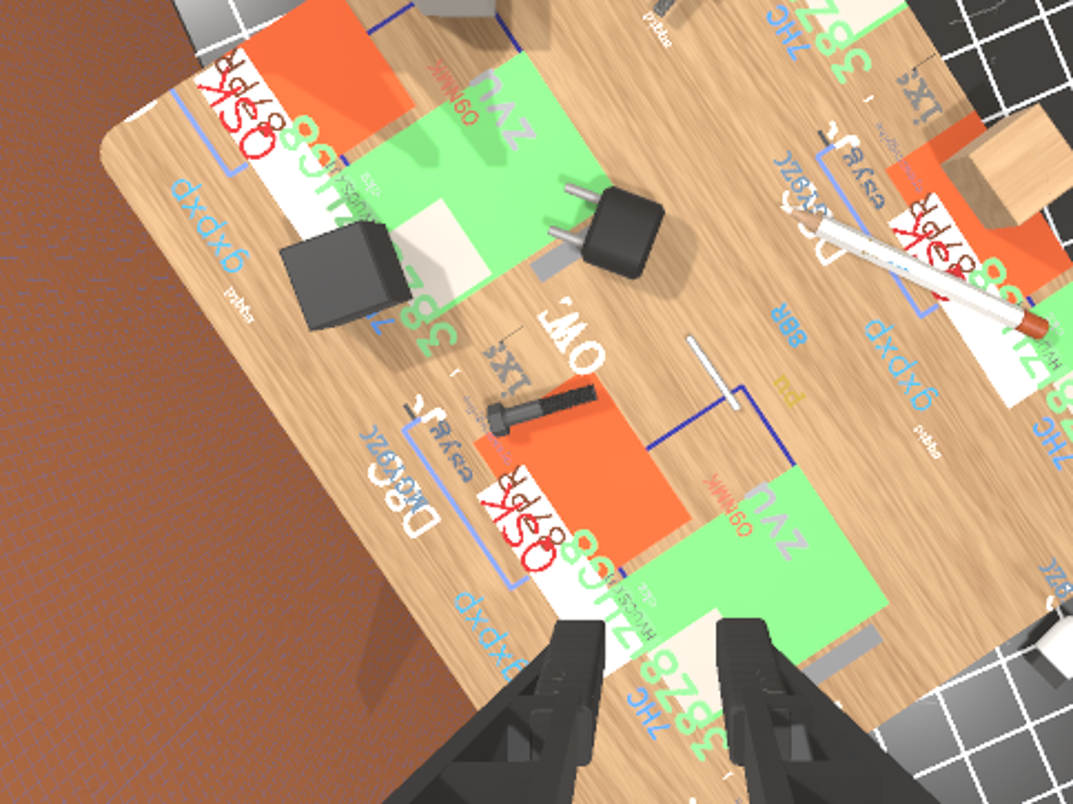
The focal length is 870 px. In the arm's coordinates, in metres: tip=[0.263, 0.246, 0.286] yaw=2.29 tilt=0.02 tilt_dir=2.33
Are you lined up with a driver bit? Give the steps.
Driver bit: at (712, 373)
Where the gripper would land: (649, 406)
Offset right in the image ≈ 0.026 m
Offset up in the image ≈ 0.014 m
Image right, in the arm's axes = (cos(yaw), sin(yaw)) = (cos(2.29), sin(2.29)) = (-0.659, 0.752)
Image up, in the arm's axes = (-sin(yaw), cos(yaw)) = (-0.752, -0.659)
Move = offset right × image right + offset up × image up = 0.026 × (-0.659, 0.752) + 0.014 × (-0.752, -0.659) = (-0.028, 0.010) m
New position = tip + move = (0.263, 0.246) + (-0.028, 0.010) = (0.235, 0.256) m
Distance to move = √((-0.028)² + 0.010²) = 0.030 m
Lined up (within 0.02 m)? 0.030 ≥ 0.02, so no
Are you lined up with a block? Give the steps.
Block: at (344, 275)
Where the gripper would land: (649, 406)
Offset right in the image ≈ -0.118 m
Offset up in the image ≈ 0.057 m
Image right, in the arm's axes = (cos(yaw), sin(yaw)) = (cos(2.29), sin(2.29)) = (-0.659, 0.752)
Image up, in the arm's axes = (-sin(yaw), cos(yaw)) = (-0.752, -0.659)
Move = offset right × image right + offset up × image up = -0.118 × (-0.659, 0.752) + 0.057 × (-0.752, -0.659) = (0.035, -0.126) m
New position = tip + move = (0.263, 0.246) + (0.035, -0.126) = (0.298, 0.120) m
Distance to move = √(0.035² + (-0.126)²) = 0.131 m
Lined up (within 0.02 m)? 0.131 ≥ 0.02, so no
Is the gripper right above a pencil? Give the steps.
Pencil: at (923, 273)
Where the gripper would land: (649, 406)
Offset right in the image ≈ 0.115 m
Offset up in the image ≈ 0.057 m
Image right, in the arm's axes = (cos(yaw), sin(yaw)) = (cos(2.29), sin(2.29)) = (-0.659, 0.752)
Image up, in the arm's axes = (-sin(yaw), cos(yaw)) = (-0.752, -0.659)
Move = offset right × image right + offset up × image up = 0.115 × (-0.659, 0.752) + 0.057 × (-0.752, -0.659) = (-0.119, 0.049) m
New position = tip + move = (0.263, 0.246) + (-0.119, 0.049) = (0.144, 0.295) m
Distance to move = √((-0.119)² + 0.049²) = 0.129 m
Lined up (within 0.02 m)? 0.129 ≥ 0.02, so no
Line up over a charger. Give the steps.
Charger: at (617, 231)
Where the gripper would land: (649, 406)
Offset right in the image ≈ -0.013 m
Offset up in the image ≈ 0.074 m
Image right, in the arm's axes = (cos(yaw), sin(yaw)) = (cos(2.29), sin(2.29)) = (-0.659, 0.752)
Image up, in the arm's axes = (-sin(yaw), cos(yaw)) = (-0.752, -0.659)
Move = offset right × image right + offset up × image up = -0.013 × (-0.659, 0.752) + 0.074 × (-0.752, -0.659) = (-0.047, -0.059) m
New position = tip + move = (0.263, 0.246) + (-0.047, -0.059) = (0.216, 0.187) m
Distance to move = √((-0.047)² + (-0.059)²) = 0.075 m
Lined up to begin with (within 0.02 m)? 0.075 ≥ 0.02, so no
